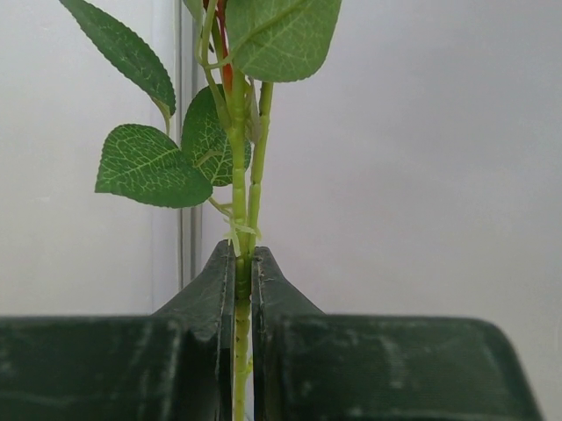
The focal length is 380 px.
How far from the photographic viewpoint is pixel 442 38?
0.32m

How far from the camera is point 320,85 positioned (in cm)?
37.0

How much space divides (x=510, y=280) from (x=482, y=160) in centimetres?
9.8

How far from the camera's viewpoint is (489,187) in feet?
1.04

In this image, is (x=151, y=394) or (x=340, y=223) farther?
(x=340, y=223)

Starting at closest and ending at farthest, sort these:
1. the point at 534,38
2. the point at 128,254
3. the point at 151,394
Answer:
the point at 151,394
the point at 534,38
the point at 128,254

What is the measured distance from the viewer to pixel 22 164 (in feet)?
1.47

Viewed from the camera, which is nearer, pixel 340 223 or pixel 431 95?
pixel 431 95

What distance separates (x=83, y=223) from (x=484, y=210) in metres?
0.50

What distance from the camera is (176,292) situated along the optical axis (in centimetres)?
69.5

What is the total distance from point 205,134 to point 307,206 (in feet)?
0.90

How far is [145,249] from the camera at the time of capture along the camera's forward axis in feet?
2.02

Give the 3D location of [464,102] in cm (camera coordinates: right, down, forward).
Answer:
(14.8, -8.8, 31.8)

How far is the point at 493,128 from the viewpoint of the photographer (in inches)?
12.27

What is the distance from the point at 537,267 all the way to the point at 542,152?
0.09 metres

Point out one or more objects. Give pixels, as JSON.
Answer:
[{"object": "leafy rose stem", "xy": [240, 175]}]

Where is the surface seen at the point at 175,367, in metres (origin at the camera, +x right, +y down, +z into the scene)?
(-0.010, 0.015, 0.036)

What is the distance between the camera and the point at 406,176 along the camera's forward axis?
33.9 centimetres
